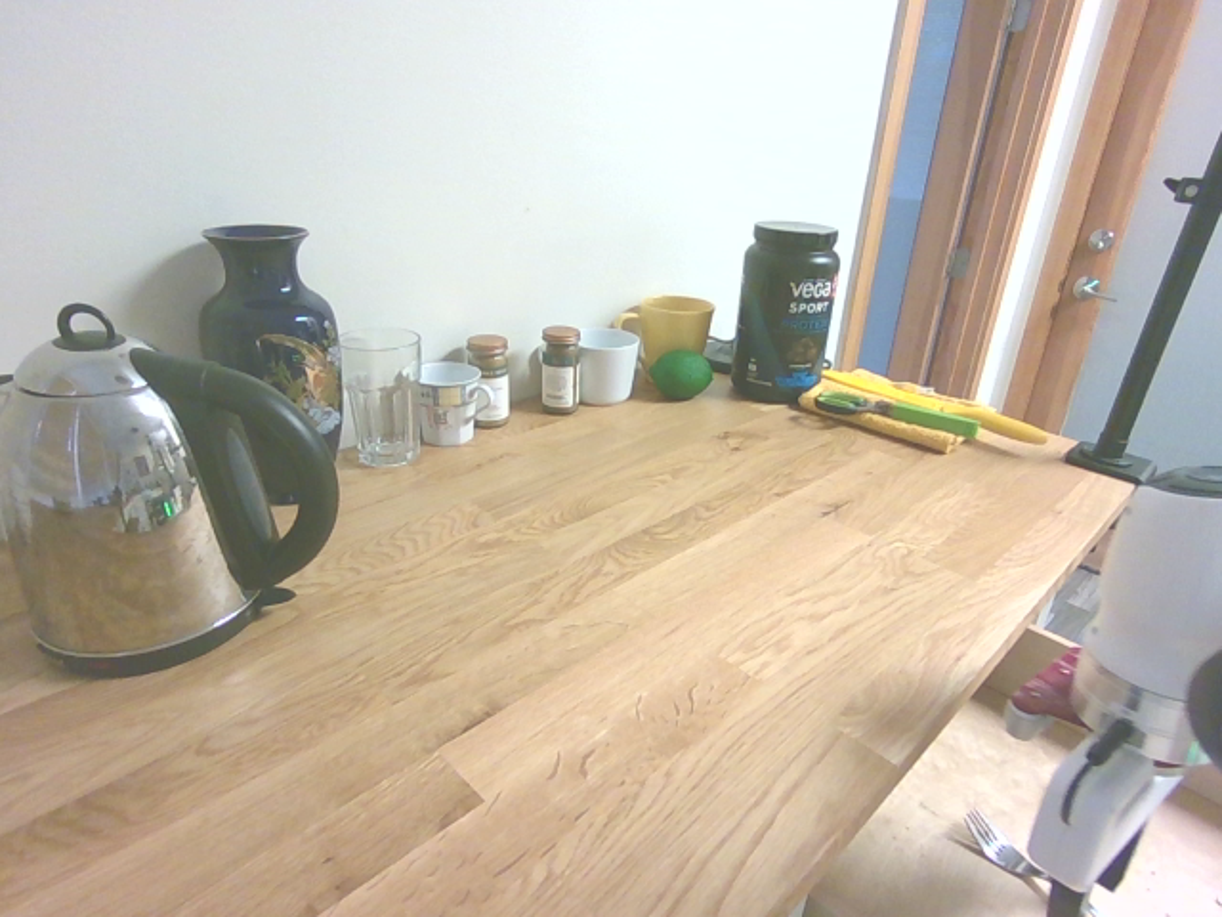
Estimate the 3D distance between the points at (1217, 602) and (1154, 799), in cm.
17.6
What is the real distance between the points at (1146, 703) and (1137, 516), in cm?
11.4
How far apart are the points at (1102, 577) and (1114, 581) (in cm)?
1.4
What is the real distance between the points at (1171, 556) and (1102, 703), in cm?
11.0
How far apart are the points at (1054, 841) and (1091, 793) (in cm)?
3.9
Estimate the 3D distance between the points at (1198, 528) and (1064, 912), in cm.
29.8
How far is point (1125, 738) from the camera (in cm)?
46.2
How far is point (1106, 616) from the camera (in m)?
0.47
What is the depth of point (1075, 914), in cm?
51.4
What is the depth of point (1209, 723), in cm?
36.7
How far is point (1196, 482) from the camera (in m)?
0.43
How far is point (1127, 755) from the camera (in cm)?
46.5
